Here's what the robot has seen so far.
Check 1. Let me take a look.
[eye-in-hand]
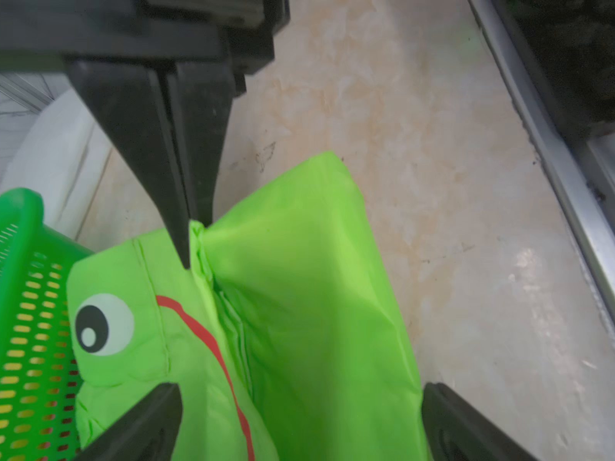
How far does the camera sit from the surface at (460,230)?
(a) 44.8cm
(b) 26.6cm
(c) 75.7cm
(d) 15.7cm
(d)

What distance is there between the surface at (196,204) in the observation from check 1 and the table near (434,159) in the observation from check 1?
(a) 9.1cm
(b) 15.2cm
(b)

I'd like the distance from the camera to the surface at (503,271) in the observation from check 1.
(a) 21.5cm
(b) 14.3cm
(b)

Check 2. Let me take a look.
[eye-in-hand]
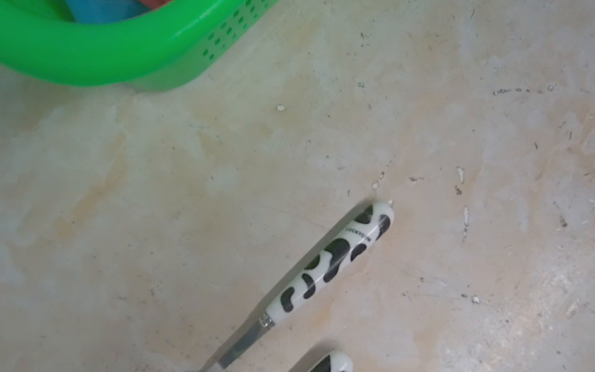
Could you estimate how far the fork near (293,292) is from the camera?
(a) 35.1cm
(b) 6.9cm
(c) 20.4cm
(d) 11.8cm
(c)

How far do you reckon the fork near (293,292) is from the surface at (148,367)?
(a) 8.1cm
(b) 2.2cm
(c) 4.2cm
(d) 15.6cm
(a)

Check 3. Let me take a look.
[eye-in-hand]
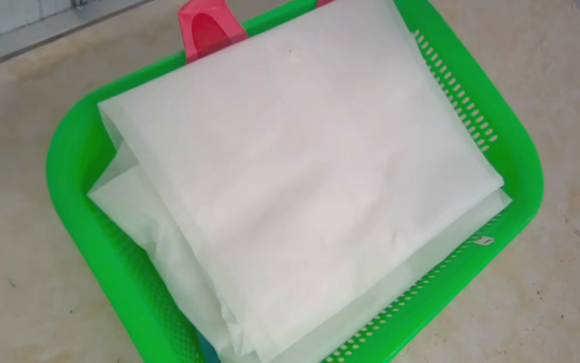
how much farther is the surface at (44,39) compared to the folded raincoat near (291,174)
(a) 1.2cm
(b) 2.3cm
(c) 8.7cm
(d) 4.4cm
(c)

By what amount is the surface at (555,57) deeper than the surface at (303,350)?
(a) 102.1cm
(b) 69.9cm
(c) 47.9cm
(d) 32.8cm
(d)

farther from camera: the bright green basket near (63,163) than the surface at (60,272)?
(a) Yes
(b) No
(b)

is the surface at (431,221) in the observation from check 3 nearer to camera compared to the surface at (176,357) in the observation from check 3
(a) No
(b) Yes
(a)

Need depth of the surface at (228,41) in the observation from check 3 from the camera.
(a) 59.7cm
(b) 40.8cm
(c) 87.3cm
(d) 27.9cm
(d)

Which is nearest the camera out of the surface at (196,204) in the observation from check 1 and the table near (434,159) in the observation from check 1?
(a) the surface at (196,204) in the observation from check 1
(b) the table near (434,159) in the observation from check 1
(a)

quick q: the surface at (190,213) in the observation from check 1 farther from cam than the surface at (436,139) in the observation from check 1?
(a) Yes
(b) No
(b)

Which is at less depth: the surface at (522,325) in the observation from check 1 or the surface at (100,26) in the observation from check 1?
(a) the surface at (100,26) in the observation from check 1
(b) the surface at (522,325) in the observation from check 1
(a)

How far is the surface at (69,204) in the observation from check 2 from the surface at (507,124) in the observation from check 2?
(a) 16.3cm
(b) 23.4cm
(b)

